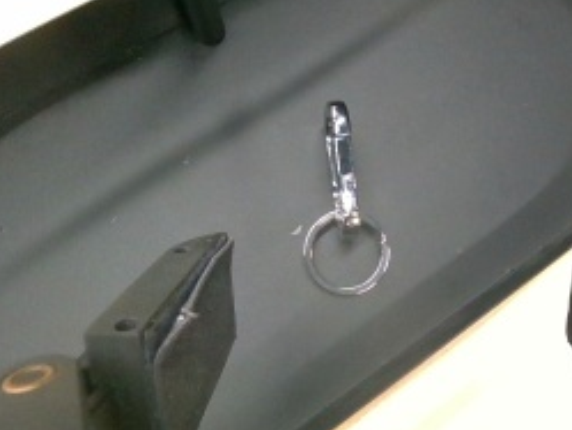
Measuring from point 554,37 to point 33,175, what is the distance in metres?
0.21

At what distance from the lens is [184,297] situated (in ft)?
0.27

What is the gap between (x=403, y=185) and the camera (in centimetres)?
18.4

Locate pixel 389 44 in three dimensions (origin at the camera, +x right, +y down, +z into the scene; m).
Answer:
(0.042, -0.068, 0.199)

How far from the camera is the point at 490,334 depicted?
17.1 cm

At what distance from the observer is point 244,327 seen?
0.17 m

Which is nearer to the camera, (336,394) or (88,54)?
(336,394)

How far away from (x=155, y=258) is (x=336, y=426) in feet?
0.28

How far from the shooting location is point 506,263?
0.18m

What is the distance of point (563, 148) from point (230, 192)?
131 millimetres

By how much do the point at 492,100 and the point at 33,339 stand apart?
7.38 inches

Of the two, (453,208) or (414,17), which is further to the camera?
(414,17)

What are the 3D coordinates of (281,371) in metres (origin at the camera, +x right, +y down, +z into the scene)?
(-0.001, 0.053, 0.169)

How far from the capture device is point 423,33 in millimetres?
200

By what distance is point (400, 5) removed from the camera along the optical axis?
203mm

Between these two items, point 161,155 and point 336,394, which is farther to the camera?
point 161,155

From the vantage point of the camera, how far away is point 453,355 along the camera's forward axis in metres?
0.17

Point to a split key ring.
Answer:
[345,217]
